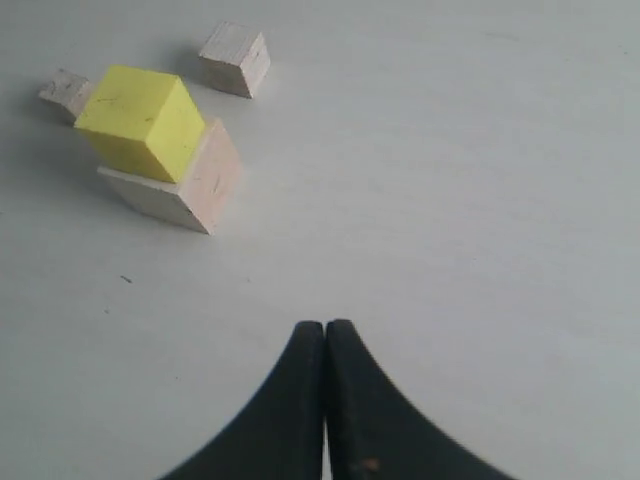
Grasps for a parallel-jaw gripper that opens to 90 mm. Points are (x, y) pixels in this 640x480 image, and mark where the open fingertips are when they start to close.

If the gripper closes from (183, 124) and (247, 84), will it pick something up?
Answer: No

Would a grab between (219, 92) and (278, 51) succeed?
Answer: Yes

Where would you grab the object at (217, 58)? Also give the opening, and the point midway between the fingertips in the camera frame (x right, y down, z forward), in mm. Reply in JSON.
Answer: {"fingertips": [[199, 77], [277, 57]], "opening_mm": 86, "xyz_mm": [-85, -163, 525]}

